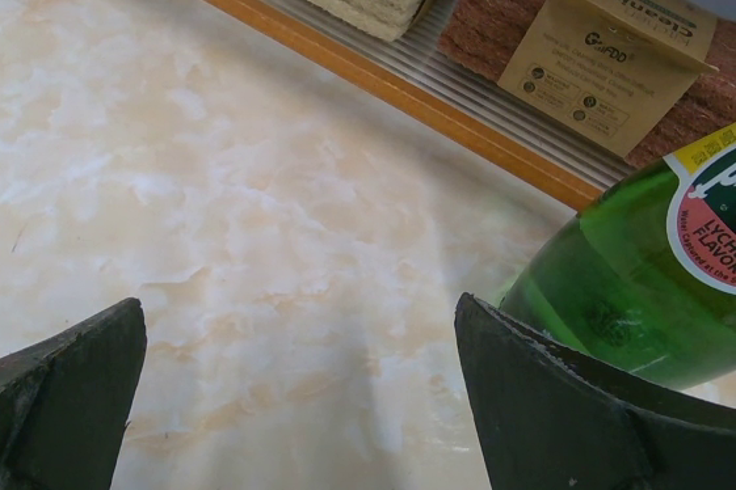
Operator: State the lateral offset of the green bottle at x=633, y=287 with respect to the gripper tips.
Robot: My estimate is 98mm right.
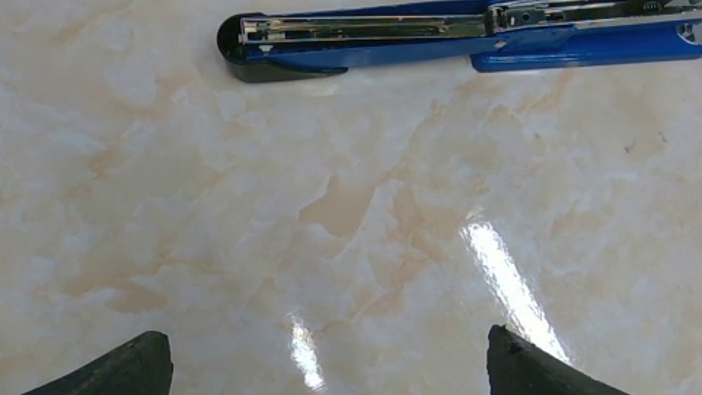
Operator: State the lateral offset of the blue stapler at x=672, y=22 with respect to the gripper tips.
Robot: My estimate is 191mm right.
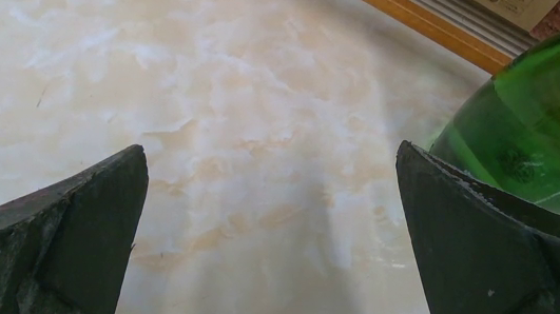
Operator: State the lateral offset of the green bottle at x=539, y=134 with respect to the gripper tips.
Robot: My estimate is 98mm right.
